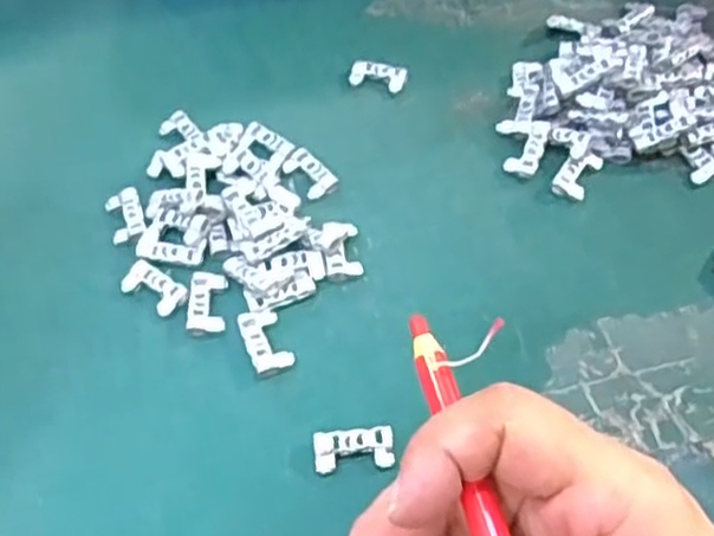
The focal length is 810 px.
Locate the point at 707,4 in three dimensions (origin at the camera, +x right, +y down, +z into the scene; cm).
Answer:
(20.4, -15.3, 47.2)

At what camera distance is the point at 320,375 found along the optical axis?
33.6 cm

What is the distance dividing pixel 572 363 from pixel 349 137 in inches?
6.49

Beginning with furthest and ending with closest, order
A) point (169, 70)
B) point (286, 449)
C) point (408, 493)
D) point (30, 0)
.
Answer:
point (30, 0)
point (169, 70)
point (286, 449)
point (408, 493)

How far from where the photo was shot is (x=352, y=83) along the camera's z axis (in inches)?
17.46

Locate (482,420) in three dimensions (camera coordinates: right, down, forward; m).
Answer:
(0.030, 0.036, 0.192)

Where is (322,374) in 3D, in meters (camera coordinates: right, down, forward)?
(-0.014, 0.044, 0.336)

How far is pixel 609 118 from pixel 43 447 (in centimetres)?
29.9

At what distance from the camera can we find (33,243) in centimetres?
38.7

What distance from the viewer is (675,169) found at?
397 millimetres

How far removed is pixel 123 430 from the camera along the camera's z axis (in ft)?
1.068

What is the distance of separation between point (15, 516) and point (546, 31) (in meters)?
0.365

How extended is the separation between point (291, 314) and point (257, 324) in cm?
1.6

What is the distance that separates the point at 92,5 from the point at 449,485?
424 millimetres

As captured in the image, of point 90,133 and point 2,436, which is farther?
point 90,133

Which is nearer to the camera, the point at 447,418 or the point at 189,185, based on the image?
the point at 447,418

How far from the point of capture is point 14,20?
1.654 ft

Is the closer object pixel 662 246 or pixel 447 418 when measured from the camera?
pixel 447 418

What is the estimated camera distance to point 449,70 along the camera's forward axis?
0.449 meters

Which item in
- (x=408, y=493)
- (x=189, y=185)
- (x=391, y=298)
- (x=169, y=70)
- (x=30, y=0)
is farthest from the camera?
(x=30, y=0)

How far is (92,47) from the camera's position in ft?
1.568

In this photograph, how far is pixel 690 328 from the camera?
345 millimetres

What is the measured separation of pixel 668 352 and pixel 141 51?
331 millimetres
